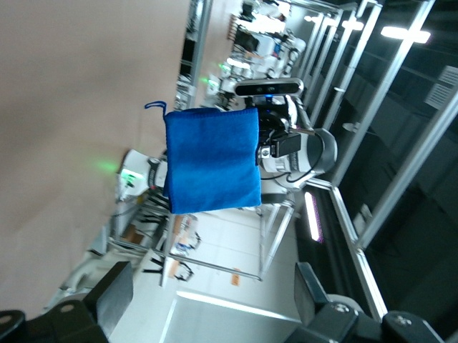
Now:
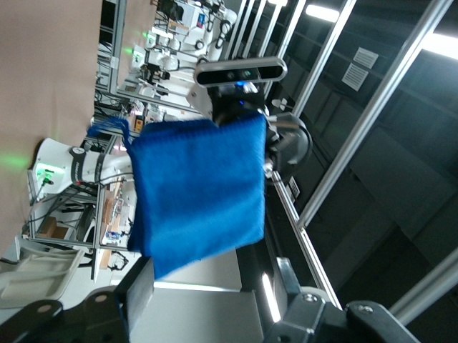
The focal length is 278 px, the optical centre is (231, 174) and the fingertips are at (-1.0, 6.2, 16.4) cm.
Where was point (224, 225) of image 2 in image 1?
[227, 186]
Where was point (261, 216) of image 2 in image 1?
[256, 185]
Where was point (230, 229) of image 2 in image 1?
[231, 191]
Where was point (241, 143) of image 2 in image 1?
[235, 124]
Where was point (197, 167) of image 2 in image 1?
[206, 137]
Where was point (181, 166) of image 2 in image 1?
[195, 134]
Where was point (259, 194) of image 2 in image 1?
[251, 164]
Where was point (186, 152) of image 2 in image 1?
[199, 126]
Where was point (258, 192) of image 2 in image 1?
[251, 163]
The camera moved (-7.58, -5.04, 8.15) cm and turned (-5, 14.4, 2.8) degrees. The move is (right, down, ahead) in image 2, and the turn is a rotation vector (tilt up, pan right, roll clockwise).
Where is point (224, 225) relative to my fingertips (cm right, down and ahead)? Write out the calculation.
In image 1: (227, 186)
Lens distortion: small
Without the rotation = (227, 186) rotated by (5, -14.4, -2.8) degrees = (155, 164)
Disparity in x = 155 - 224 = -69 px
Pixels from centre = 155 - 231 = -76 px
Depth = (focal length · move right - pixels from centre · move ahead) / disparity = (278 · (-7.58) - (-76) · 8.15) / (-69) = (-2107.24 - (-619.4)) / (-69) = -1487.84 / (-69) = 21.6 cm
Right of the camera = (x - centre x) · depth / focal length = (224 - 231) · 21.6 / 278 = -0.5 cm
Down from the camera = (y - centre y) · depth / focal length = (225 - 174) · 21.6 / 278 = 4.0 cm
From the fingertips = (right, down, depth) - fingertips = (-0.5, 4.0, 21.6) - (-1.0, 6.2, 16.4) = (0.5, -2.2, 5.2) cm
Between the fingers? no
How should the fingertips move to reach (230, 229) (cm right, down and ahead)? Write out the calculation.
In image 1: (231, 191)
Lens distortion: small
Without the rotation = (231, 191) rotated by (5, -14.4, -2.8) degrees = (160, 168)
Disparity in x = 160 - 230 = -70 px
Pixels from centre = 160 - 231 = -71 px
Depth = (focal length · move right - pixels from centre · move ahead) / disparity = (278 · (-7.58) - (-71) · 8.15) / (-70) = (-2107.24 - (-578.65)) / (-70) = -1528.59 / (-70) = 21.8 cm
Right of the camera = (x - centre x) · depth / focal length = (230 - 231) · 21.8 / 278 = -0.1 cm
Down from the camera = (y - centre y) · depth / focal length = (229 - 174) · 21.8 / 278 = 4.3 cm
From the fingertips = (right, down, depth) - fingertips = (-0.1, 4.3, 21.8) - (-1.0, 6.2, 16.4) = (0.9, -1.9, 5.4) cm
Between the fingers? no
